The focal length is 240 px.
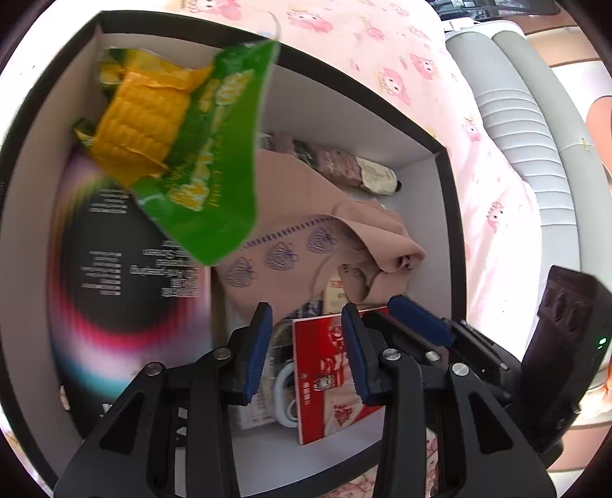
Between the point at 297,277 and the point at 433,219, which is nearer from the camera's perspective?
the point at 297,277

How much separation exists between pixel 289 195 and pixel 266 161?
26mm

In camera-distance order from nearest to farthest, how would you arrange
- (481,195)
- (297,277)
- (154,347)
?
1. (154,347)
2. (297,277)
3. (481,195)

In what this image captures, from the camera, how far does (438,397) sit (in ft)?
0.220

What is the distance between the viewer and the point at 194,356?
0.102 metres

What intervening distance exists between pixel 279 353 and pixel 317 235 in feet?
0.257

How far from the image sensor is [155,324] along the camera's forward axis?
9.4 cm

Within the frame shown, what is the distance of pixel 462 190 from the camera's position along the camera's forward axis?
326 mm

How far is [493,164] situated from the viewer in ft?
1.161

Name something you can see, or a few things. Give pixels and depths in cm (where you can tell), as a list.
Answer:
- dark printed package (115, 268): 8.6 cm
- black box (450, 199): 17.7 cm
- green corn packet (191, 153)

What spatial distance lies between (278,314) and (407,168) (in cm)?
17.6

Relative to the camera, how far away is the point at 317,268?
0.496 ft

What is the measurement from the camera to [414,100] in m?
0.314

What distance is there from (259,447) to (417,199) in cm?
24.6

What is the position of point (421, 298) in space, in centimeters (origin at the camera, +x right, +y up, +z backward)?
(11.1, -4.6, -19.9)

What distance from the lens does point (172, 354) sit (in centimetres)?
9.6

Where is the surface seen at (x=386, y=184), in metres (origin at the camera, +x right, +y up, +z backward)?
(0.076, 0.061, -0.201)

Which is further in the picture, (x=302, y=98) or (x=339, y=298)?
(x=339, y=298)
